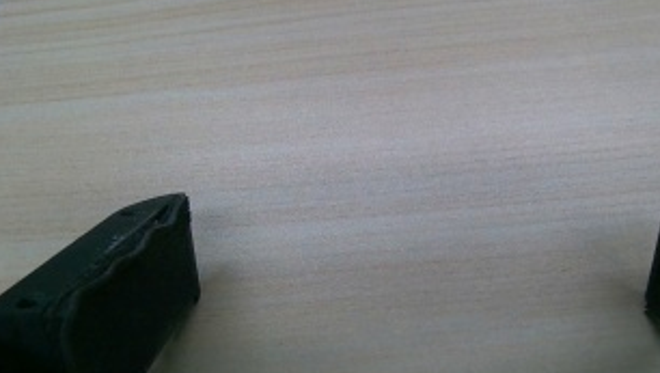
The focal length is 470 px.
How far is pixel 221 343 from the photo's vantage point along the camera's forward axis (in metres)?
0.096

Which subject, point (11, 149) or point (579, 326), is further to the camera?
point (11, 149)

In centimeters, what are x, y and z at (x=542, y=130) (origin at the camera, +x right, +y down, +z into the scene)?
(5.2, -1.4, 10.9)

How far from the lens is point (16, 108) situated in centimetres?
12.8

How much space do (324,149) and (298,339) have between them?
0.044 metres

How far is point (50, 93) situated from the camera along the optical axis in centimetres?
12.9

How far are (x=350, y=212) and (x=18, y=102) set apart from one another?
92mm

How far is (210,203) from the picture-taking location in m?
0.110

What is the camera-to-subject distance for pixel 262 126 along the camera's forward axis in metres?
0.118

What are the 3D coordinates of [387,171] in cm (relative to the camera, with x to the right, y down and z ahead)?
(1.4, -0.3, 10.8)

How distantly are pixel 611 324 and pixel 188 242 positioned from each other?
0.083m

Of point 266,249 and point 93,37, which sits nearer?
point 266,249

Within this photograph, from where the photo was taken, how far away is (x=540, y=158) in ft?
0.346

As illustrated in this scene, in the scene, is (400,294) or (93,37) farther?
(93,37)

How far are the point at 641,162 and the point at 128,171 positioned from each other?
4.76 inches

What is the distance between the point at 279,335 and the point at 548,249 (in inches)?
2.34

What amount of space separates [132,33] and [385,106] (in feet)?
0.244

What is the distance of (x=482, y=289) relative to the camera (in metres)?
0.094

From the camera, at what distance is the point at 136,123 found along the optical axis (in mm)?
122

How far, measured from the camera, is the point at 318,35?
129 mm

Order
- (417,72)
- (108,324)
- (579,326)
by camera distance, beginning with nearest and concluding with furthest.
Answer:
(108,324) → (579,326) → (417,72)

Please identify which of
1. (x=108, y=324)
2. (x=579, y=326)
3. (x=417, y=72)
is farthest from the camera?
(x=417, y=72)

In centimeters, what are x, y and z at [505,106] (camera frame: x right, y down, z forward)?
(4.4, -2.0, 11.3)
